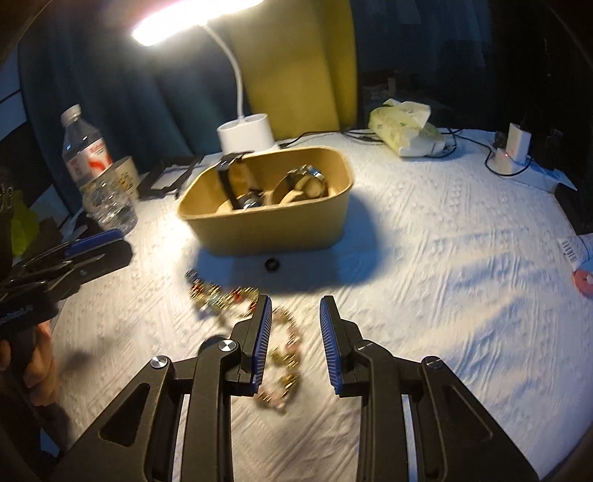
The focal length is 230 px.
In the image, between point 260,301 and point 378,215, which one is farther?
point 378,215

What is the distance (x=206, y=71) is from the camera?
0.322 meters

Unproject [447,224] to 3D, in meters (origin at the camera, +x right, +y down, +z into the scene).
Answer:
(0.154, -0.021, 0.194)

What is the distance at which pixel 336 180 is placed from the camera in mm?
240

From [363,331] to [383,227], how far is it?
0.107 meters

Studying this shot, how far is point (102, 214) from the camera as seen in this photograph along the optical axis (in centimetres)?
24.8

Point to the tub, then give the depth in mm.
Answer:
(274, 226), 180 mm

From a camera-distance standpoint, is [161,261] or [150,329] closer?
[150,329]

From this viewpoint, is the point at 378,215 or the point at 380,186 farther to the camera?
the point at 380,186

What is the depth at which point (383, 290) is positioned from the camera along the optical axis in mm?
161

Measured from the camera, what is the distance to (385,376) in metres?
0.061

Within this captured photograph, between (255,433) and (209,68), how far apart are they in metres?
0.529

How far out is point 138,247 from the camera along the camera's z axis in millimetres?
254

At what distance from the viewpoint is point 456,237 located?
180 millimetres

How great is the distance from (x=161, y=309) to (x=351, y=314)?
0.167m

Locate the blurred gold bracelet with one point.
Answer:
(285, 356)

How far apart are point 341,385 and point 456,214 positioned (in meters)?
0.224

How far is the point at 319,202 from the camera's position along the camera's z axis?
16.2 cm

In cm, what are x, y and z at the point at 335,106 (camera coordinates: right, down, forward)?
(7.7, -26.7, 37.7)
